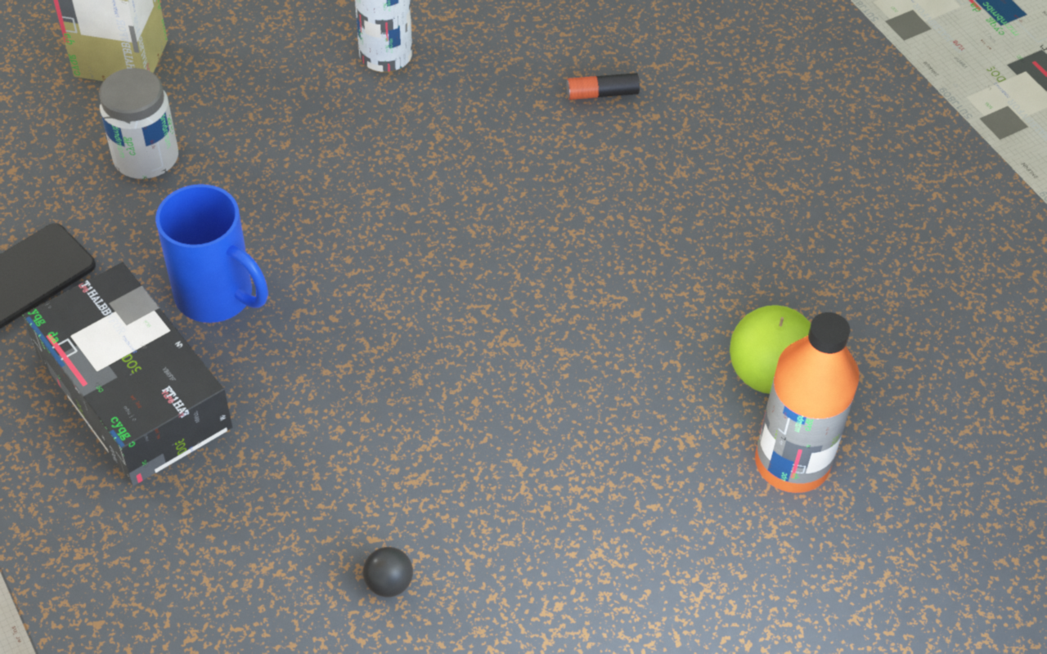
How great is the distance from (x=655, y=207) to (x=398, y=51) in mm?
303

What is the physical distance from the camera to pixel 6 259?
1552 millimetres

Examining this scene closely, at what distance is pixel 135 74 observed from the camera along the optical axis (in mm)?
1573

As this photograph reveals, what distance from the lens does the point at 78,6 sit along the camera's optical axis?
1.62m

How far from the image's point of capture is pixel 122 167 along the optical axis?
5.281 ft

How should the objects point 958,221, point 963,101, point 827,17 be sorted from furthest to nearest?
point 963,101, point 827,17, point 958,221

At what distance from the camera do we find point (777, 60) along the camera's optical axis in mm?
1735

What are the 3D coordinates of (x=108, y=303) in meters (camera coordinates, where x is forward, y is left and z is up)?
(1.461, 0.354, 0.020)

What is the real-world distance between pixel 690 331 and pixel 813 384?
0.23 m

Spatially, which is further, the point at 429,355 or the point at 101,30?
the point at 101,30

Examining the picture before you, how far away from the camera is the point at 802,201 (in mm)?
1625

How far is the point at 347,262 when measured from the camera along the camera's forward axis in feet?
5.15

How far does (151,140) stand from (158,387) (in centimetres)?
28.1

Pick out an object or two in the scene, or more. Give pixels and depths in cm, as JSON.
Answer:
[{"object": "box", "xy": [128, 372], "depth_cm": 142.0}, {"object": "bottle", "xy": [808, 407], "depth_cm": 133.4}]

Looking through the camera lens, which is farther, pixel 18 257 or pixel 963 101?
pixel 963 101

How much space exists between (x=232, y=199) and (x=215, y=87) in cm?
26.4

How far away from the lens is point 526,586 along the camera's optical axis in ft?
4.52

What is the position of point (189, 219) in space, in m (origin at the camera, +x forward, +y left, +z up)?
(1.508, 0.294, 0.095)
